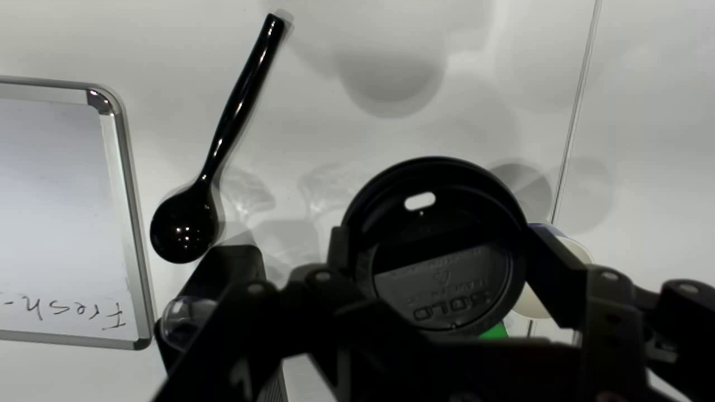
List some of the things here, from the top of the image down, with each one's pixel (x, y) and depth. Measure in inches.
- black plastic spoon: [184, 226], 14.9 in
- small whiteboard: [72, 270], 16.5 in

